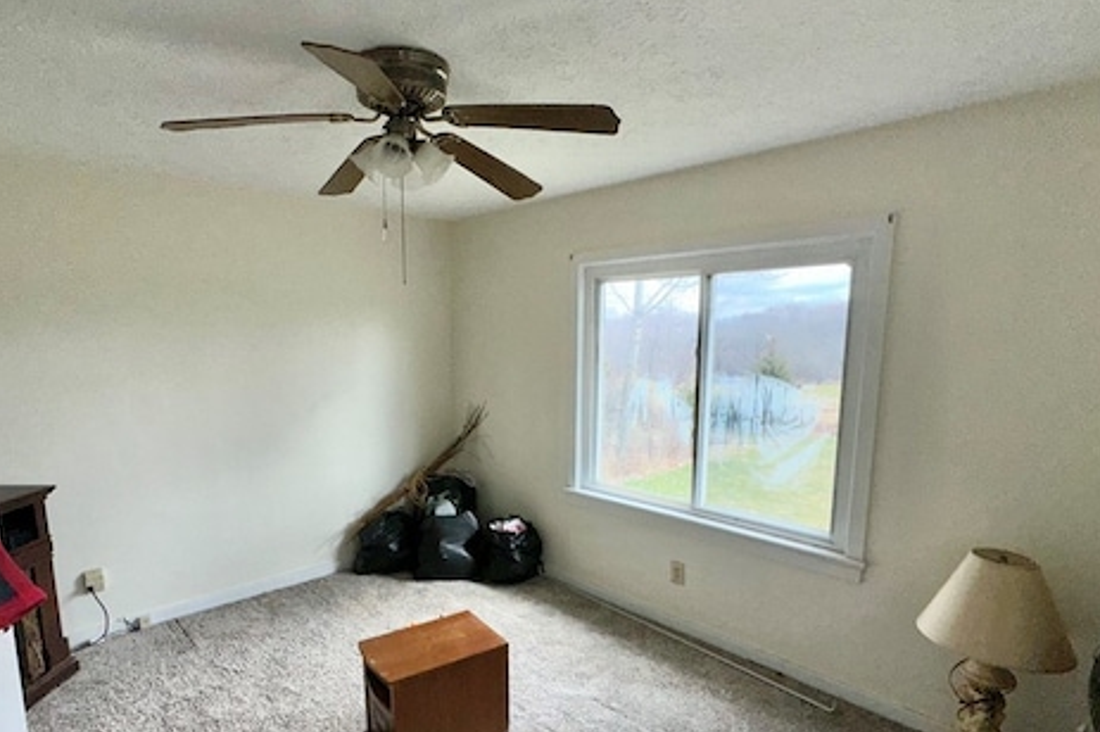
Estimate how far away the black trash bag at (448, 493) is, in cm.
388.3
